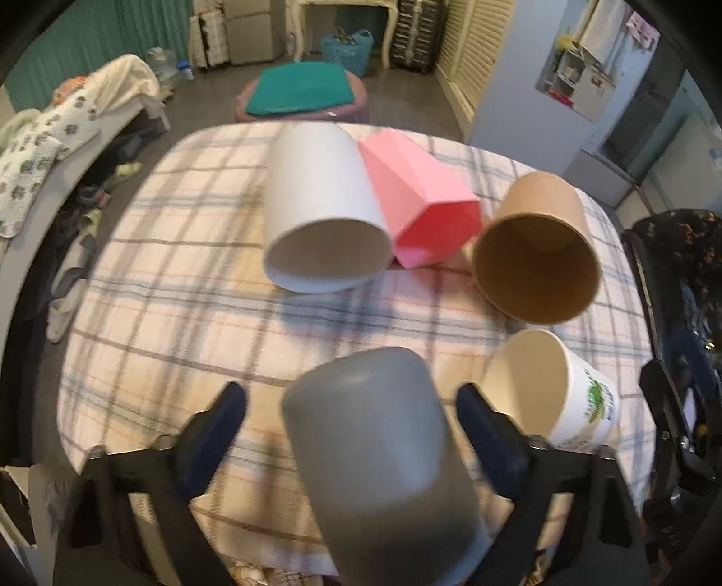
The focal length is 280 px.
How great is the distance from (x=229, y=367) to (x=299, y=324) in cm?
5.1

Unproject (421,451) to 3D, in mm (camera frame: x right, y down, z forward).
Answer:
(24, 48, 82)

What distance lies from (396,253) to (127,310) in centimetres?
20.5

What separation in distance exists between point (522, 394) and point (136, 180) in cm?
152.6

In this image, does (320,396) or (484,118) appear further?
(484,118)

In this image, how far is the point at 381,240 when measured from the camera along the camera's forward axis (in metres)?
0.141

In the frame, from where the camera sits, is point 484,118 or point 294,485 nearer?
point 294,485

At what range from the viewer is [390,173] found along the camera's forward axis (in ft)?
0.513

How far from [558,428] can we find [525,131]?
1437 millimetres

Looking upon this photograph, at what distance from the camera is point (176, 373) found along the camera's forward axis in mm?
151

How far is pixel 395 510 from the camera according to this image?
0.070m

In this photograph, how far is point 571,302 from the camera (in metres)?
0.143

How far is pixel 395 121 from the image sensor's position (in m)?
1.181

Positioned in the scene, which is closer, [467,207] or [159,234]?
[467,207]

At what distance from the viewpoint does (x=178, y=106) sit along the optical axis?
1261 millimetres

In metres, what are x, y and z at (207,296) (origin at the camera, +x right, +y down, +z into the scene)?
(-0.099, -0.008, 0.173)

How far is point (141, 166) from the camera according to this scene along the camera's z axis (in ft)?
3.181

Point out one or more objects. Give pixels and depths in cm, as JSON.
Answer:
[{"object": "plaid tablecloth", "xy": [181, 289], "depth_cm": 17.5}, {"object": "grey cup", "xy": [375, 451], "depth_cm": 8.1}]
